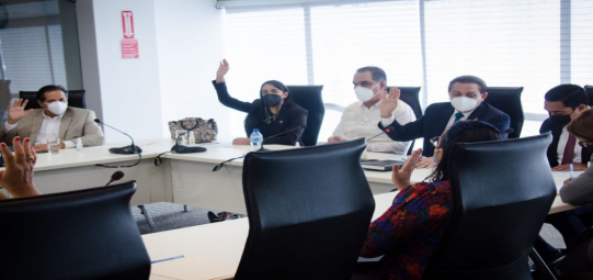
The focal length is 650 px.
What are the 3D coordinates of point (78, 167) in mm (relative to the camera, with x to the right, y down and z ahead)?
(-1399, 176, 4187)

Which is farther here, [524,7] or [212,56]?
[212,56]

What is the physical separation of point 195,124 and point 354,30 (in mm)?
3204

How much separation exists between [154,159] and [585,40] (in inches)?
155

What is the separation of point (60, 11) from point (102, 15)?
1.34 ft

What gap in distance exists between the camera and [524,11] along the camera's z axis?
6154 millimetres

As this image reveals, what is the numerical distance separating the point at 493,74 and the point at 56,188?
14.0 ft

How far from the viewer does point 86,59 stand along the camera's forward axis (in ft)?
22.7

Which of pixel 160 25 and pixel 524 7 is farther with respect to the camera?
pixel 160 25

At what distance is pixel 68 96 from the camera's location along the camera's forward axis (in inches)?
206

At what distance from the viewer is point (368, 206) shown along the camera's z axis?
1.76 meters

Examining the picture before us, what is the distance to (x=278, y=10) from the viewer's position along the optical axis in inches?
318

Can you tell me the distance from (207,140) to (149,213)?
104cm

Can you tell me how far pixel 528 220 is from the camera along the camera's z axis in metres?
1.98

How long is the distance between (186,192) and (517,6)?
12.2 ft

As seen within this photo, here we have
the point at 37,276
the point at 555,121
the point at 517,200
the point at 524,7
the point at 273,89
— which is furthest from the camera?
the point at 524,7

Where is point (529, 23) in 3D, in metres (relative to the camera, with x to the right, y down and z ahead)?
(2.20, -1.10, 6.14)

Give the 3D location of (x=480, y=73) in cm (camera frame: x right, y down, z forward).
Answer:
(185, -67, 652)

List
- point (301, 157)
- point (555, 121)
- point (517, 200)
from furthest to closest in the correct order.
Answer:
point (555, 121) → point (517, 200) → point (301, 157)

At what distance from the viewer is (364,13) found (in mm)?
7374

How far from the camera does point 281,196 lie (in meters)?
1.60

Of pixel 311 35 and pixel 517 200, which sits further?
pixel 311 35

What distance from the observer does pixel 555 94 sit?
11.9ft
